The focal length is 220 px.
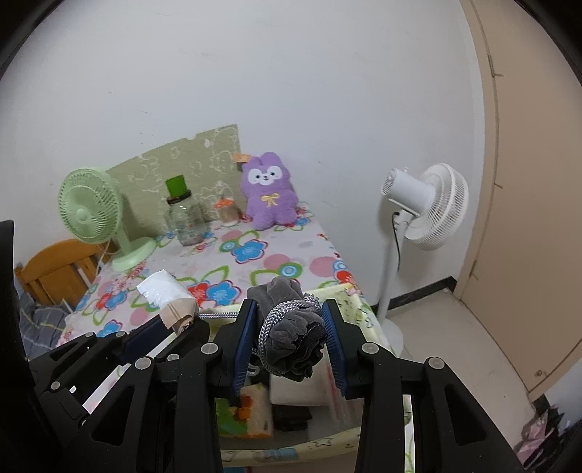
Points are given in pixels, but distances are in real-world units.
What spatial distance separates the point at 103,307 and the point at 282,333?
1.803 feet

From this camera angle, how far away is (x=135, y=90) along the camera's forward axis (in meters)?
0.428

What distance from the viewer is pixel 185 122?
1.736ft

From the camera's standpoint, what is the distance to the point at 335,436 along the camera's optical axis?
0.111 m

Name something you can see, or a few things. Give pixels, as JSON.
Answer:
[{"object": "braided grey-white cord", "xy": [271, 320]}]

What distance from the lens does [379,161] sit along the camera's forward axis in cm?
68.7

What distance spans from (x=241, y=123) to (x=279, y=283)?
601 millimetres

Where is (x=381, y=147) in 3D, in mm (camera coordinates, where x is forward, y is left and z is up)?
(662, -314, 349)

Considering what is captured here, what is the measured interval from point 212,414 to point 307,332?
57 millimetres

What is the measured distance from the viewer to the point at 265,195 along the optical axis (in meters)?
0.559

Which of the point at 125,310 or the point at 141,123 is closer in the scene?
the point at 125,310

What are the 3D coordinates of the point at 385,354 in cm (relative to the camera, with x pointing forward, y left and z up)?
(7.2, -3.6, -3.9)

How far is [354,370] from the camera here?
0.230ft

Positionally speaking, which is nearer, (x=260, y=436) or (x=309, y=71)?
(x=260, y=436)

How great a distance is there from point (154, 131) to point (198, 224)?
335mm

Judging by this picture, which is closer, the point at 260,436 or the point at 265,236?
the point at 260,436

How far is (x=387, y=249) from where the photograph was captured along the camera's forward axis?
0.888m

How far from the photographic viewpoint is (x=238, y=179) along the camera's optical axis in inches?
25.64
